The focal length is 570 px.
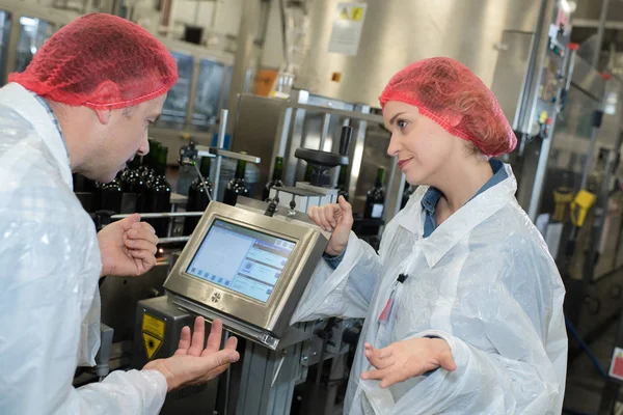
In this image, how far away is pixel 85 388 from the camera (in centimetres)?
94

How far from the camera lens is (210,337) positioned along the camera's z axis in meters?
1.19

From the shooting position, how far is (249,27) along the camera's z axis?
4.78 m

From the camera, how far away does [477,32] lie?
2740 mm

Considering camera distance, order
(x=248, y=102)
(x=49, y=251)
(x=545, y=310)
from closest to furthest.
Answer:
(x=49, y=251) → (x=545, y=310) → (x=248, y=102)

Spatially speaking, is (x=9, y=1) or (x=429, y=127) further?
(x=9, y=1)

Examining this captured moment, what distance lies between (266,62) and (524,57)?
2.74 metres

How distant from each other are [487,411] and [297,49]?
255 cm

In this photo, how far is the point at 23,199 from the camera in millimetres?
792

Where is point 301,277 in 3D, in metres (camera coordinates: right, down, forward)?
(-0.02, 0.16, 1.28)

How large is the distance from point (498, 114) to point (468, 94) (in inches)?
3.6

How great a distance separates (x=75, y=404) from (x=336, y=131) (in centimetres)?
188

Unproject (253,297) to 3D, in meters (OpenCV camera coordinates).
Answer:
(-0.13, 0.21, 1.31)

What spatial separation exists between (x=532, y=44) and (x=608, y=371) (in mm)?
1577

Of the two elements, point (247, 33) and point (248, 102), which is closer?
point (248, 102)

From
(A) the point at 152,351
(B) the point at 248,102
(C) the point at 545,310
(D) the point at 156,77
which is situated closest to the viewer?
(D) the point at 156,77

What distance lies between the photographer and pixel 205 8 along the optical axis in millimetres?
6703

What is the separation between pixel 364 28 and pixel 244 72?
181 cm

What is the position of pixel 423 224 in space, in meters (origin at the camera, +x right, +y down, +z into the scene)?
(0.27, 0.04, 1.40)

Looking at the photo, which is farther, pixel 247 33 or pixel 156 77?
pixel 247 33

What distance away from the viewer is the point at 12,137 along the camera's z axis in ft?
2.77

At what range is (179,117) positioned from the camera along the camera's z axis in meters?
6.15

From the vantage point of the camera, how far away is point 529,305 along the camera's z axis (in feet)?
3.89
